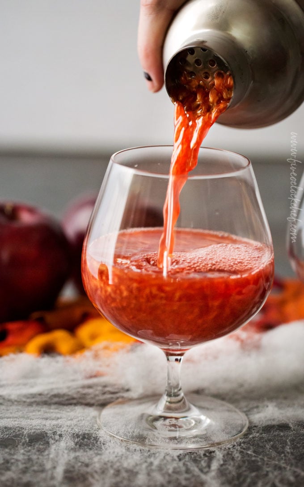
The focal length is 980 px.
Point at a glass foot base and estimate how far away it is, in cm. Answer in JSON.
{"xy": [174, 427], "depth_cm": 47.7}
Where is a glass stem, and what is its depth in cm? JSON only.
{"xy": [173, 388], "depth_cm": 49.2}
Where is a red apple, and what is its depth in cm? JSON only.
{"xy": [77, 231], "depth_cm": 68.4}
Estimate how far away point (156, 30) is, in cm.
52.3
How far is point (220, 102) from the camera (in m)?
0.489
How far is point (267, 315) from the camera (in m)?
0.620
